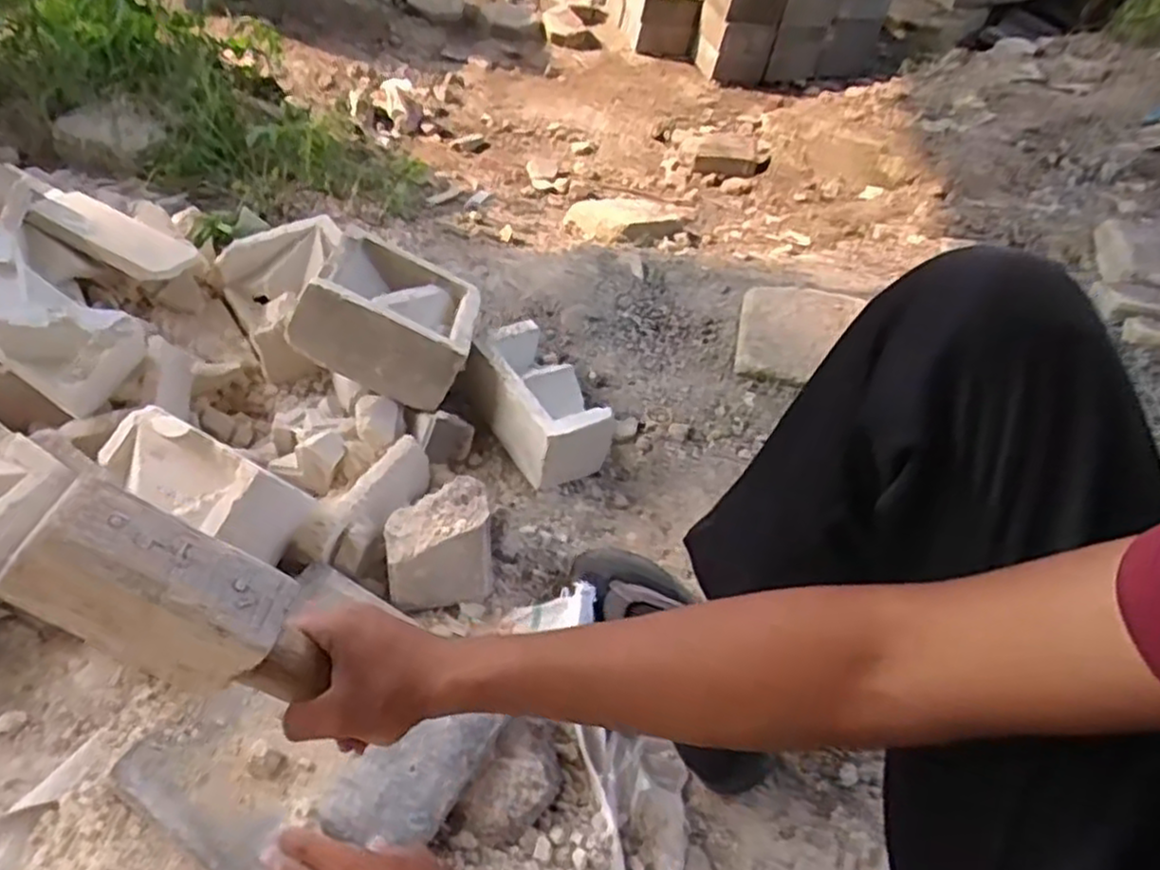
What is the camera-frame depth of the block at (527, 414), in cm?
96.5
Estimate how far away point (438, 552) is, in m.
0.752
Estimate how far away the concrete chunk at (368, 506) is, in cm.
82.0
